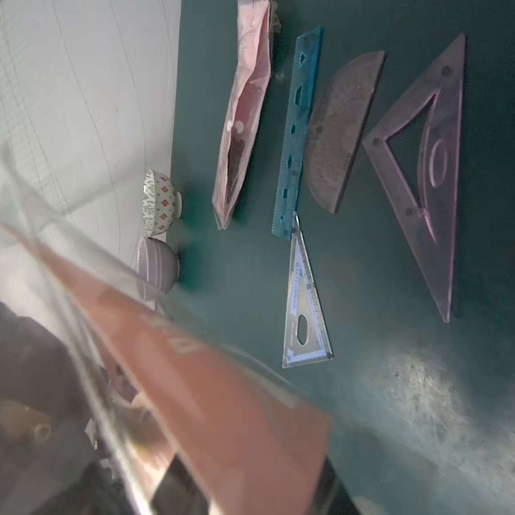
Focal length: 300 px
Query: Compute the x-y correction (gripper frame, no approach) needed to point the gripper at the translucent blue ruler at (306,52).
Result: 5.4cm to the right, then 12.2cm up
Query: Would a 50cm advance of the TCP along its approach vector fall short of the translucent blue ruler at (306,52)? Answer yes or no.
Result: No
